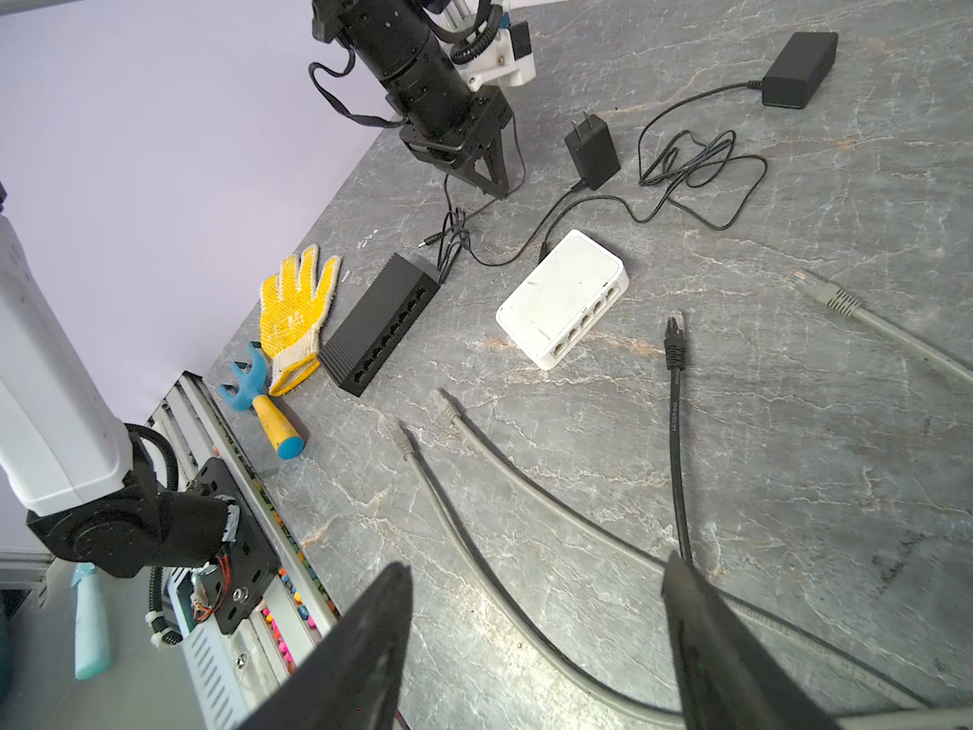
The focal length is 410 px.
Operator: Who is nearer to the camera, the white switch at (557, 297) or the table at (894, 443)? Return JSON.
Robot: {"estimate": "table"}
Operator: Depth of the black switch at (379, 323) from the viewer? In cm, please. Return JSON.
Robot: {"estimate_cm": 42.3}
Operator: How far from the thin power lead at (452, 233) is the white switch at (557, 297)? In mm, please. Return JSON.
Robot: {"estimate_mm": 198}
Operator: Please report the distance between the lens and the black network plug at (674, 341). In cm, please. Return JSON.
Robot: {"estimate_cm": 29.0}
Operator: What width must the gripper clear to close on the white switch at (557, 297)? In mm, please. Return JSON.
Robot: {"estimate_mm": 73}
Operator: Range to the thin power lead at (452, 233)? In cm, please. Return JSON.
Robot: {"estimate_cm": 47.5}
